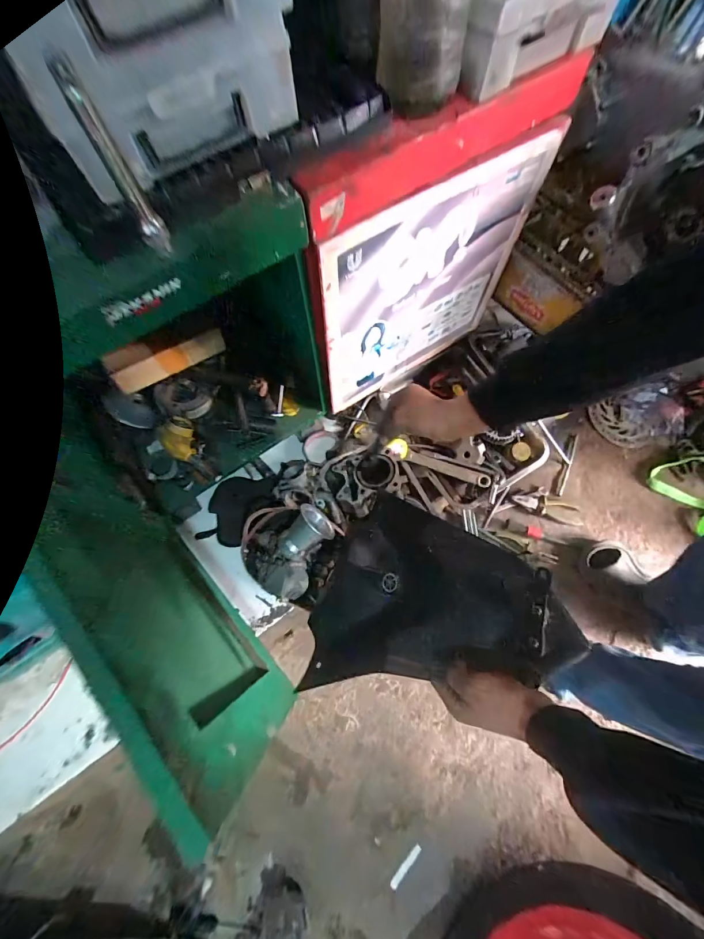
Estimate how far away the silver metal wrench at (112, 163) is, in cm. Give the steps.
Edges: (54, 53), (165, 253)
Real size across the line of sight ≈ 16.3 cm
Size in the image = √((165 - 54)² + (253 - 53)²) = 229 px
Focal length ≈ 370 px
Distance from the camera = focal length · real size / size in the image = 370 · 16.3 / 229 = 26.3 cm
